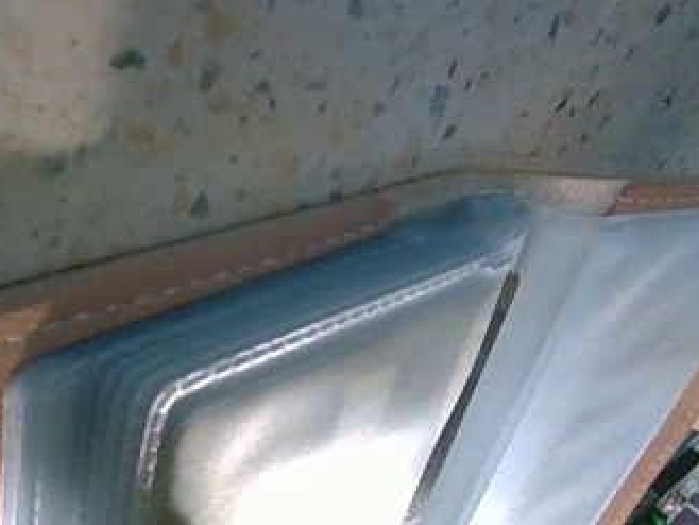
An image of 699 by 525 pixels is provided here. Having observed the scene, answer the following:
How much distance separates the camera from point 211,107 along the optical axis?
0.222 feet

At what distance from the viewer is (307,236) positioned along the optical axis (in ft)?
0.273

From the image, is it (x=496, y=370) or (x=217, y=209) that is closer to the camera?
(x=217, y=209)

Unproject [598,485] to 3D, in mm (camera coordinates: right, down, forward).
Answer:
(49, 44, 168)

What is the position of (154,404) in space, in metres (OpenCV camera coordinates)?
(-0.015, 0.011, 0.063)

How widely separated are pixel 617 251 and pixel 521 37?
3.5cm

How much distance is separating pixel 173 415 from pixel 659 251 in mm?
87

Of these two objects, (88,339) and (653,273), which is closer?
(88,339)

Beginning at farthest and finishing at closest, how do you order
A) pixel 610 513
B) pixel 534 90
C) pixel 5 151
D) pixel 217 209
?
pixel 610 513 > pixel 534 90 > pixel 217 209 > pixel 5 151

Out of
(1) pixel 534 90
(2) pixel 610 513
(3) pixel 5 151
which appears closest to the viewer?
(3) pixel 5 151

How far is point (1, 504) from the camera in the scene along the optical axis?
0.066 meters

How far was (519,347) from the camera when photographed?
0.117 meters

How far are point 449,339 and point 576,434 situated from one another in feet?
0.195

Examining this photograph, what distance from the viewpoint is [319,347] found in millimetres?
77

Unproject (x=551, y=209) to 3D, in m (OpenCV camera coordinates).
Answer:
(0.025, -0.006, 0.109)

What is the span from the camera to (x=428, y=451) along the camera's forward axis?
4.32 inches

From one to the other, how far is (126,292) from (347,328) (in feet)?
0.074

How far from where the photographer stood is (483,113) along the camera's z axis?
102 mm

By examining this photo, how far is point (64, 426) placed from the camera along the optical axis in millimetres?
64

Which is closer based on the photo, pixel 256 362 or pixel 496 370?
pixel 256 362

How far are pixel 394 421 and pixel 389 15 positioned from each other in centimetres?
4.5

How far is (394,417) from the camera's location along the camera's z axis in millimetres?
96
